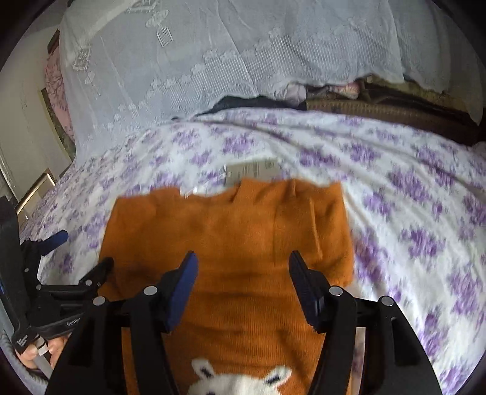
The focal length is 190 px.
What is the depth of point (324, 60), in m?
0.34
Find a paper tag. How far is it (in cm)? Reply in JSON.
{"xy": [265, 170], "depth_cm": 28.0}
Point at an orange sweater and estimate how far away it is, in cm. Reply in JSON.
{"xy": [243, 321], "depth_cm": 12.7}
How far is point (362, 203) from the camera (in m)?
0.19
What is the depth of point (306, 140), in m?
0.29
